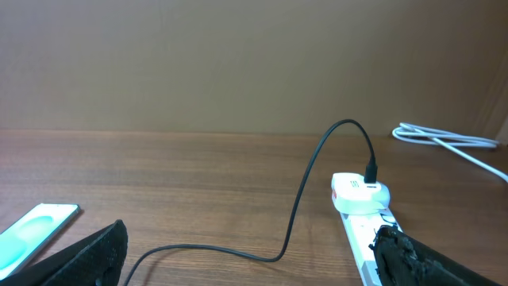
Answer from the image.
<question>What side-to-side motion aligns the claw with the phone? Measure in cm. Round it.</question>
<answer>Left 29 cm</answer>
